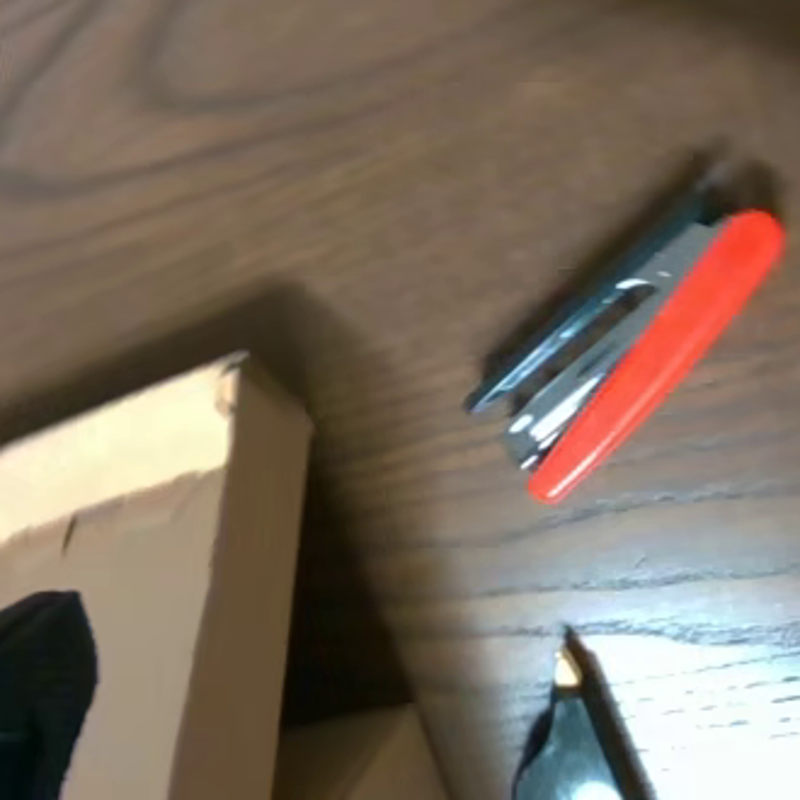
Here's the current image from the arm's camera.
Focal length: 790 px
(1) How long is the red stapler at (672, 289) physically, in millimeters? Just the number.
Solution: 99
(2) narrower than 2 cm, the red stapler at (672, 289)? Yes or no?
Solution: No
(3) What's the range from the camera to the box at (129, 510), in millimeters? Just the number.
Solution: 295
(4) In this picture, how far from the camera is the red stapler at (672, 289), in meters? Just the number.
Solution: 0.215
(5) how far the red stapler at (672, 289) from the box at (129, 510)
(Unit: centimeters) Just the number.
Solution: 21.2
